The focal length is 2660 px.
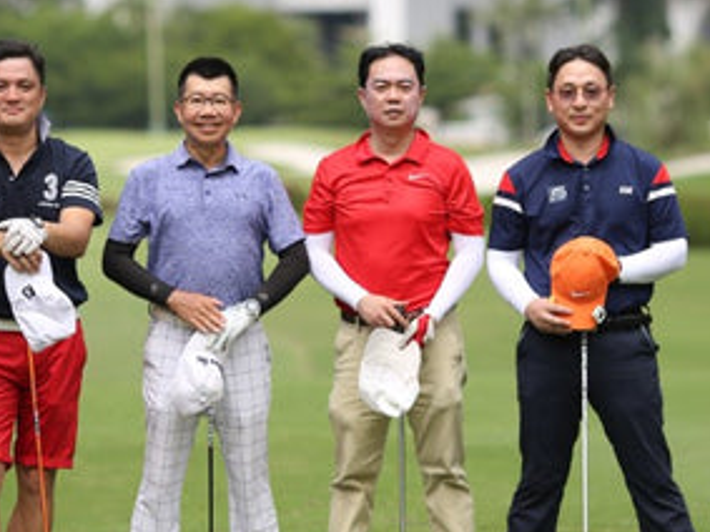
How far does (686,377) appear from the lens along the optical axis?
79.0 feet

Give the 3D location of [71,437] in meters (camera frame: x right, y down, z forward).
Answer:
(-1.04, 0.63, 9.76)

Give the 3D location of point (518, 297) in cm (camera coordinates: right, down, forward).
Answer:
(59, 11, 964)

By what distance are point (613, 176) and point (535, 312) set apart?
1.94 ft

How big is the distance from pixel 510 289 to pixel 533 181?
1.33 ft

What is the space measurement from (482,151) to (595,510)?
64565 mm

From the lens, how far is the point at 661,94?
7960 centimetres

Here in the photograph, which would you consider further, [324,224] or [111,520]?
[111,520]

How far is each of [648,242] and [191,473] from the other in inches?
271

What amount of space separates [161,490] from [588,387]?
1614 millimetres

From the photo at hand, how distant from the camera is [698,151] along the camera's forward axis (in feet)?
253

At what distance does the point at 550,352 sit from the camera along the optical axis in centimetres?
973

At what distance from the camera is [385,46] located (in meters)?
9.85

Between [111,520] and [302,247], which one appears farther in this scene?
[111,520]

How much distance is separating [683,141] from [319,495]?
64.4 metres

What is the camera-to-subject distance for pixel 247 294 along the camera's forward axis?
32.1 feet

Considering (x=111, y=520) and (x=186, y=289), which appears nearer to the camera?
(x=186, y=289)

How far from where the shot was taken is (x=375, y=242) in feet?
32.0

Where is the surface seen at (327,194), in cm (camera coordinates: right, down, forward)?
(-10, -26, 982)

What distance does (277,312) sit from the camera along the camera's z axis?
34.4 meters

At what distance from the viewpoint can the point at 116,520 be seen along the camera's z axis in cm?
1404
